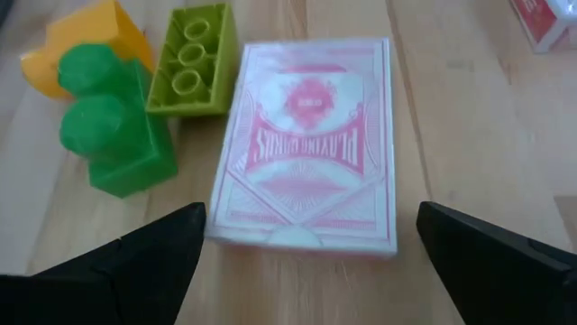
Operator: Which way does the green brick located at 117,135 travel if it's shoved inward, toward the photo's middle, left or right?
Robot: Right.
Operator: Looking at a see-through print of this image from the printed side, is the pink-backed card pack to the left or right of the green brick located at 117,135?
Robot: Right.
Operator: If a gradient fades the image to black at its top edge, which of the green brick located at 117,135 or the pink-backed card pack would be dimmed more?
Robot: The green brick.
